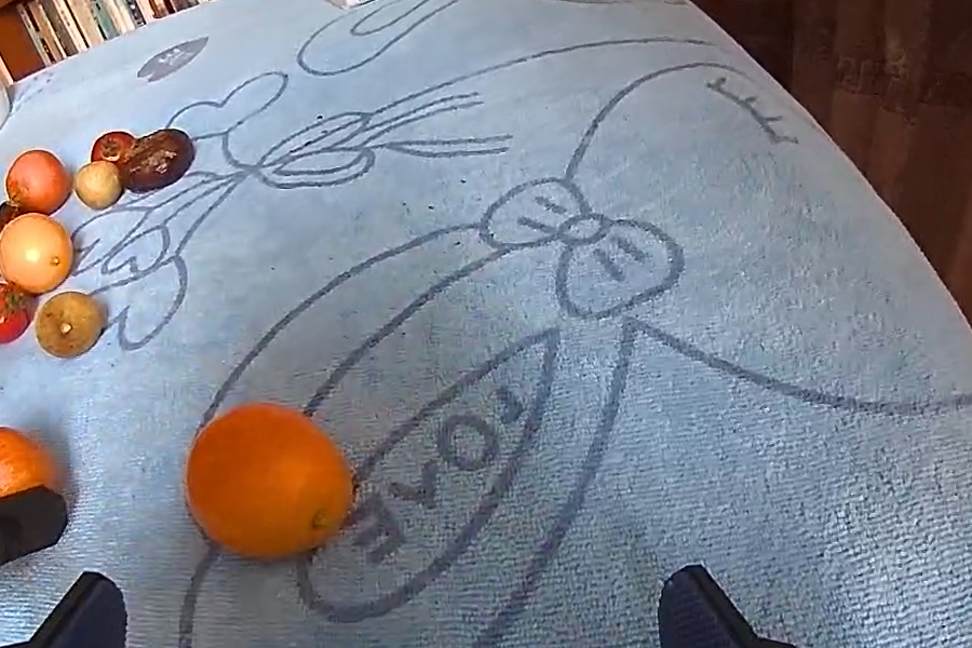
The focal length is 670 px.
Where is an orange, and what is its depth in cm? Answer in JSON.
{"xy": [270, 481], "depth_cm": 14.3}
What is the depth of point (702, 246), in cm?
19.1
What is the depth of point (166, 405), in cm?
20.8
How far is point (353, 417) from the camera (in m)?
0.18
